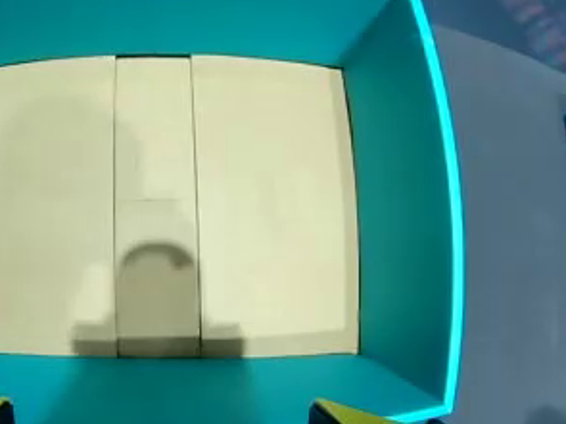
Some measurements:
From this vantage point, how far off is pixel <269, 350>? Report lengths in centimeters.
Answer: 32.8 cm
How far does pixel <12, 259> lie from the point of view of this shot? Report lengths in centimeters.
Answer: 27.8 cm
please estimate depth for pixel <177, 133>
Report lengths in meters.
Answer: 0.328 m
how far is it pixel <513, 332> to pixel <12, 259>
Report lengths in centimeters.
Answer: 54.0 cm
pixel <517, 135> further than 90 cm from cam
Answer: no
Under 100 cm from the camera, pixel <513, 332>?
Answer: yes
